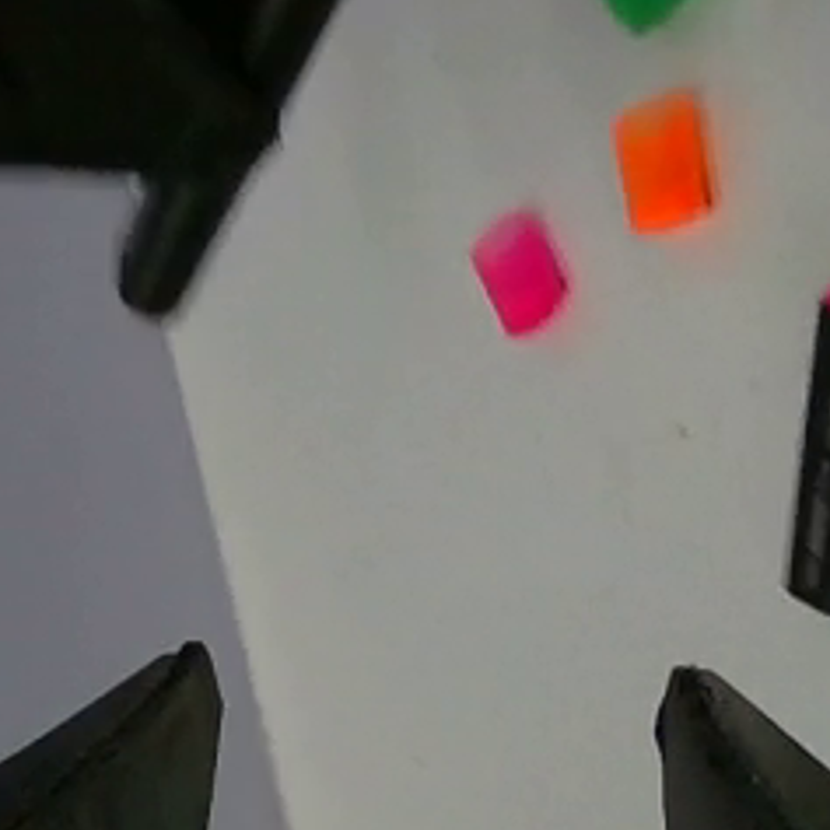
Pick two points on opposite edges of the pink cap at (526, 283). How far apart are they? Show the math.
Real size ≈ 3.4 cm
Edge pixels: (500, 223), (544, 322)
Size in the image = sqrt((544 - 500)^2 + (322 - 223)^2) = 108 px
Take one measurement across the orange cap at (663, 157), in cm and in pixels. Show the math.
Real size ≈ 3.4 cm
Edge pixels: (652, 100), (677, 227)
Size in the image = sqrt((677 - 652)^2 + (227 - 100)^2) = 129 px
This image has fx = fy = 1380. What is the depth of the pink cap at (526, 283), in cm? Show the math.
Depth = focal length * real size / size in the image = 1380 * 3.4 / 108 = 43.4 cm
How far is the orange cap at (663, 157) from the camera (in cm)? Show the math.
Depth = focal length * real size / size in the image = 1380 * 3.4 / 129 = 36.4 cm
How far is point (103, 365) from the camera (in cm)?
68.3
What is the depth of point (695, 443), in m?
0.377
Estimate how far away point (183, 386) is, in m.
0.683
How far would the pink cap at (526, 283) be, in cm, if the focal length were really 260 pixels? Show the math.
Depth = focal length * real size / size in the image = 260 * 3.4 / 108 = 8.2 cm
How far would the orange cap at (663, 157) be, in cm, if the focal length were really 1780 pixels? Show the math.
Depth = focal length * real size / size in the image = 1780 * 3.4 / 129 = 46.9 cm
